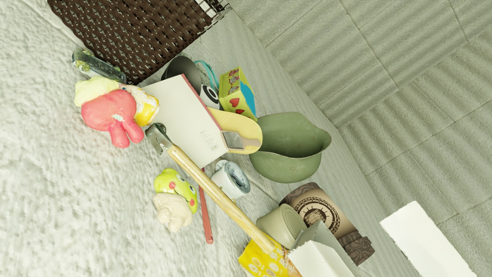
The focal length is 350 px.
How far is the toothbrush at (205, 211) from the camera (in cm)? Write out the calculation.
Edge pixels: (198, 185), (209, 244)
Actual size across the view ≈ 11.8 cm
Size in the image = √((209 - 198)² + (244 - 185)²) = 60 px
Distance = focal length × actual size / size in the image = 350 × 11.8 / 60 = 68.8 cm
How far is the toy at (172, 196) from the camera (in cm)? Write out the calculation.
Edge pixels: (173, 168), (173, 232)
Actual size across the view ≈ 10.6 cm
Size in the image = 232 - 168 = 64 px
Distance = focal length × actual size / size in the image = 350 × 10.6 / 64 = 58.0 cm
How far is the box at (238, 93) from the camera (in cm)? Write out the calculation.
Edge pixels: (232, 69), (256, 121)
Actual size across the view ≈ 18.0 cm
Size in the image = √((256 - 232)² + (121 - 69)²) = 57 px
Distance = focal length × actual size / size in the image = 350 × 18.0 / 57 = 110.5 cm
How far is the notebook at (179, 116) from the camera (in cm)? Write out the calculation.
Edge pixels: (157, 82), (213, 161)
Actual size across the view ≈ 20.8 cm
Size in the image = √((213 - 157)² + (161 - 82)²) = 97 px
Distance = focal length × actual size / size in the image = 350 × 20.8 / 97 = 75.1 cm
